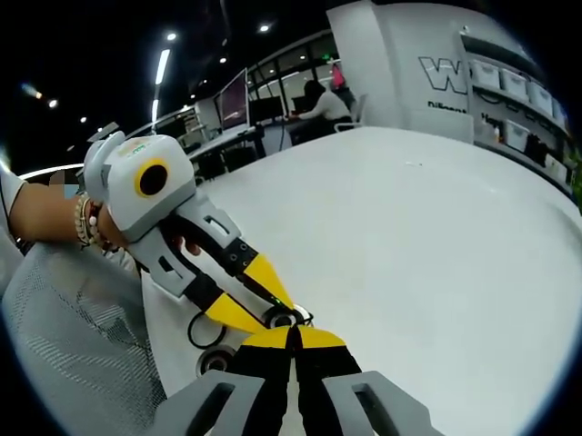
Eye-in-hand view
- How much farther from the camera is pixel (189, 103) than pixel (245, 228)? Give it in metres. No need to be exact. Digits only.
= 3.43
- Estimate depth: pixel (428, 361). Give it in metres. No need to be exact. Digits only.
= 0.09
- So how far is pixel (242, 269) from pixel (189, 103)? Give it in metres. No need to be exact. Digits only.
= 5.66
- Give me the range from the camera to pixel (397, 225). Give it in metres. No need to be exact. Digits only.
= 0.22
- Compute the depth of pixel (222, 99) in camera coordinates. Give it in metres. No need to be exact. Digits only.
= 0.73
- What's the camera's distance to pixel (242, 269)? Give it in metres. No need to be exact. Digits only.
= 0.13
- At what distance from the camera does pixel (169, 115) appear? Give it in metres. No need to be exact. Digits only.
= 3.62
